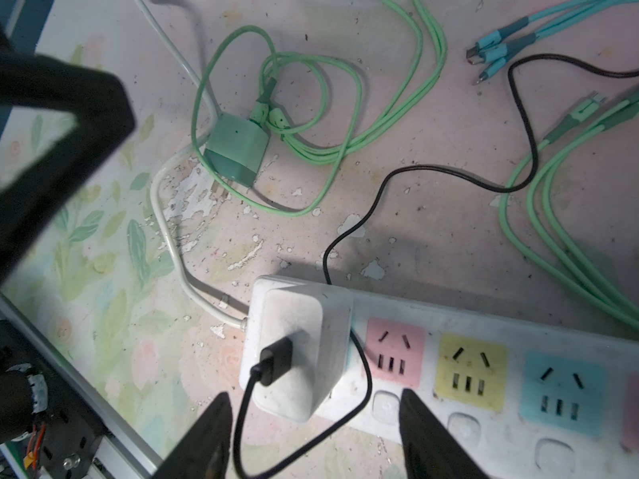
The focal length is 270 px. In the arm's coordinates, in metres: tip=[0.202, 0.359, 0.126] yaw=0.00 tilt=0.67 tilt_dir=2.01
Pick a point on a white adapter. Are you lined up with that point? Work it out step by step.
White adapter: pixel (306, 313)
Going straight down, the gripper lands at: (338, 368)
Offset right in the image ~ -0.009 m
Offset up in the image ~ 0.027 m
Image right, in the arm's axes = (cos(yaw), sin(yaw)) = (cos(0.00), sin(0.00)) = (1.000, 0.000)
Image up, in the arm's axes = (-sin(yaw), cos(yaw)) = (0.000, 1.000)
Move = offset right * image right + offset up * image up = -0.009 * (1.000, 0.000) + 0.027 * (0.000, 1.000) = (-0.009, 0.027) m
Goal = tip + move = (0.202, 0.359) + (-0.009, 0.027) = (0.193, 0.386) m
Distance to move = sqrt((-0.009)**2 + 0.027**2) = 0.028 m
Lined up (within 0.02 m)? 0.028 >= 0.02, so no
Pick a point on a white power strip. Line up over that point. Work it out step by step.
White power strip: pixel (556, 403)
Going straight down, the gripper lands at: (338, 368)
Offset right in the image ~ 0.106 m
Offset up in the image ~ -0.018 m
Image right, in the arm's axes = (cos(yaw), sin(yaw)) = (cos(0.00), sin(0.00)) = (1.000, 0.000)
Image up, in the arm's axes = (-sin(yaw), cos(yaw)) = (0.000, 1.000)
Move = offset right * image right + offset up * image up = 0.106 * (1.000, 0.000) + (-0.018) * (0.000, 1.000) = (0.106, -0.018) m
Goal = tip + move = (0.202, 0.359) + (0.106, -0.018) = (0.308, 0.341) m
Distance to move = sqrt(0.106**2 + (-0.018)**2) = 0.108 m
Lined up to begin with (within 0.02 m)? 0.108 >= 0.02, so no
